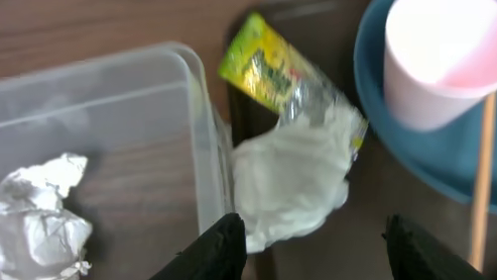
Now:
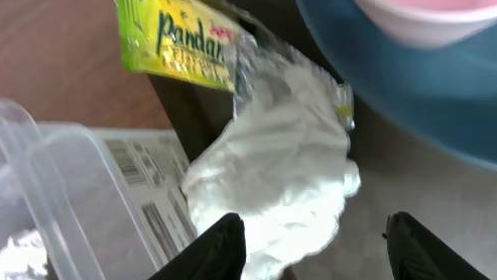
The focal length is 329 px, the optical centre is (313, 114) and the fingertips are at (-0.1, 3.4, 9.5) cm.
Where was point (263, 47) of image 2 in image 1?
[320, 89]
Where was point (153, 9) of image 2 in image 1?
[255, 45]
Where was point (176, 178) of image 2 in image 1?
[229, 148]
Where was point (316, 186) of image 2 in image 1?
[320, 187]
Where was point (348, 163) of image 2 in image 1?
[344, 182]
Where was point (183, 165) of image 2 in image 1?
[230, 144]
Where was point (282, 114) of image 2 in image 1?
[315, 133]
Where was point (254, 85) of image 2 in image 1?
[300, 112]
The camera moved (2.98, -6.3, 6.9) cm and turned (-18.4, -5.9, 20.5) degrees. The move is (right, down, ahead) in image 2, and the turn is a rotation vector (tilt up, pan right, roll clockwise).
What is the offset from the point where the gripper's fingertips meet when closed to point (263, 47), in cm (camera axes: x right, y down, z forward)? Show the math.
Match in image 1: (320, 89)
Lens distortion: small
With the camera's turn undone = (320, 89) rotated by (18.4, 5.9, -20.5) degrees = (326, -29)
Disparity in y = -29 - 47 = -76 px
Pixels from centre = -29 - 114 = -143 px
Depth = (focal length × move down - pixels from centre × move ahead) / disparity = (329 × (-6.3) - (-143) × 6.9) / (-76) = (-2072.7 - (-986.7)) / (-76) = -1086 / (-76) = 14.3 cm
Right of the camera = (x - centre x) × depth / focal length = (263 - 313) × 14.3 / 329 = -2.2 cm
Down from the camera = (y - centre y) × depth / focal length = (47 - 114) × 14.3 / 329 = -2.9 cm
Offset = (right, down, depth) - fingertips = (-2.2, -2.9, 14.3) - (-0.1, 3.4, 9.5) = (-2.1, -6.3, 4.8) cm
Between the fingers? no
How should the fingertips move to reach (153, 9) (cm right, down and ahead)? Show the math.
Match in image 1: (255, 45)
Lens distortion: small
With the camera's turn undone = (255, 45) rotated by (18.4, 5.9, -20.5) degrees = (242, -50)
Disparity in x = 242 - 153 = 89 px
Pixels from centre = 242 - 313 = -71 px
Depth = (focal length × move right - pixels from centre × move ahead) / disparity = (329 × 2.98 - (-71) × 6.9) / 89 = (980.42 - (-489.9)) / 89 = 1470.32 / 89 = 16.5 cm
Right of the camera = (x - centre x) × depth / focal length = (153 - 313) × 16.5 / 329 = -8.0 cm
Down from the camera = (y - centre y) × depth / focal length = (9 - 114) × 16.5 / 329 = -5.3 cm
Offset = (right, down, depth) - fingertips = (-8.0, -5.3, 16.5) - (-0.1, 3.4, 9.5) = (-7.9, -8.7, 7.0) cm
Between the fingers? no
